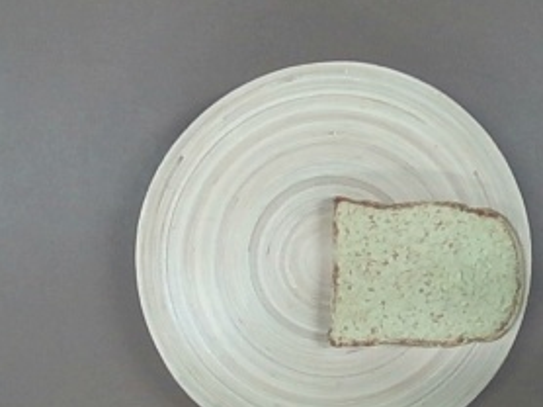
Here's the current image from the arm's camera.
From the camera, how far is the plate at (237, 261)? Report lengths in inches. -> about 23.7in
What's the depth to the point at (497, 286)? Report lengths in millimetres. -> about 563mm
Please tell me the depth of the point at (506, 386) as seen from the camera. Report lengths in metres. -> about 0.617m
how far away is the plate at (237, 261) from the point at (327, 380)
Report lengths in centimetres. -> about 11.9cm
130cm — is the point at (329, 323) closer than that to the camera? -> yes
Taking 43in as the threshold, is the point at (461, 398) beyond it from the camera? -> no
